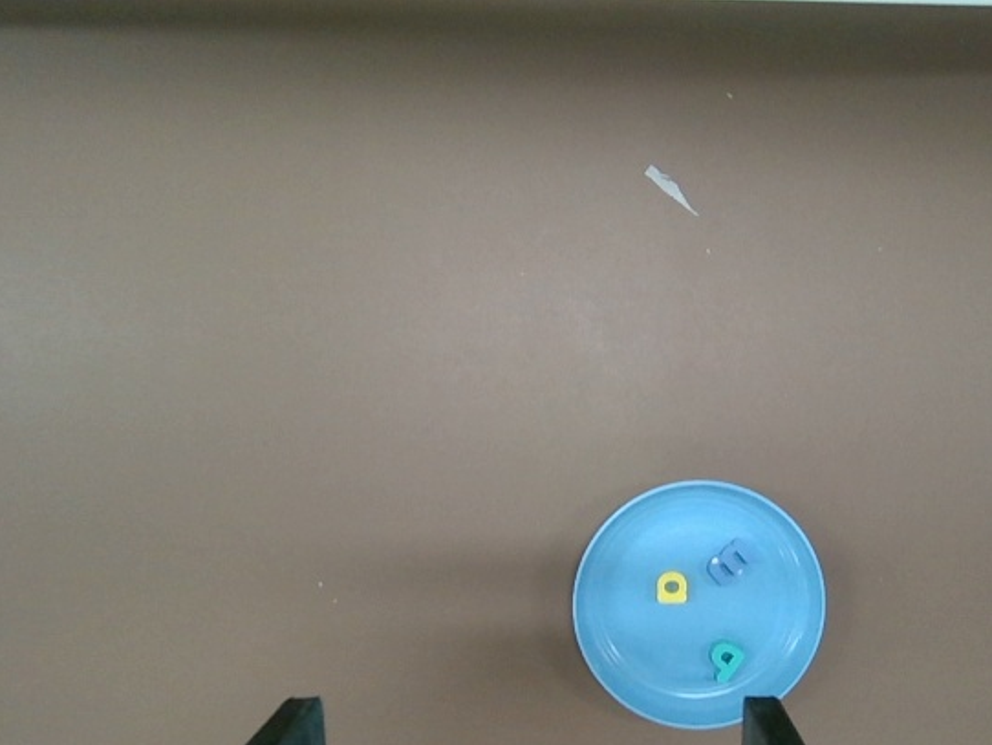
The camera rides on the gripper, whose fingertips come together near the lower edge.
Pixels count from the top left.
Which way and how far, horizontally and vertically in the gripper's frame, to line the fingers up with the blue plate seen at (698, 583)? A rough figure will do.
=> right by 10 cm, down by 8 cm
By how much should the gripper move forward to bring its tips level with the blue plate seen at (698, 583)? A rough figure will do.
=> 40 cm
